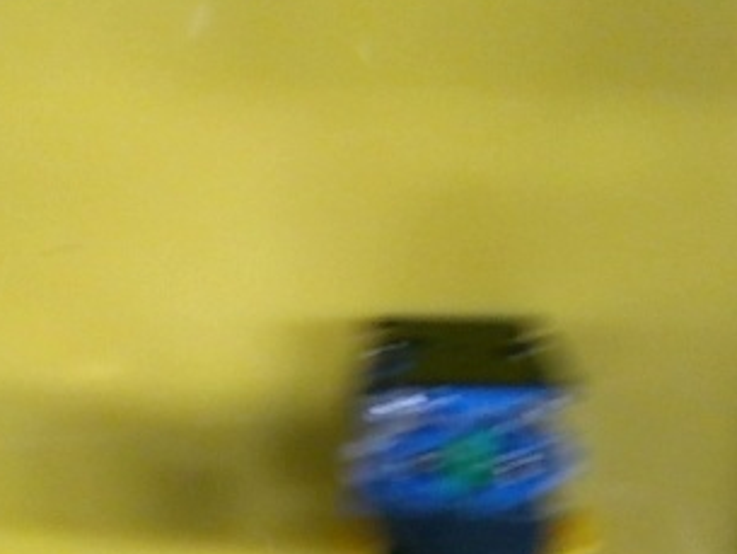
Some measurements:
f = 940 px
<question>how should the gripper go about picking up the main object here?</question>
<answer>wait for a sharper view first, then close on its sides slowly and gently.</answer>
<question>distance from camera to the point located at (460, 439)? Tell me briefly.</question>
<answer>Roughly 6.4 inches.</answer>
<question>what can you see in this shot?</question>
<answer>a blurry blue and black object, yellow background</answer>
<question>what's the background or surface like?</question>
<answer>it's a plain yellow surface with some soft shadows on it.</answer>
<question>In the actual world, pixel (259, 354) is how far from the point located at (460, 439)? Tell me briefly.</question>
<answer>Straight line: 1.7 inches.</answer>
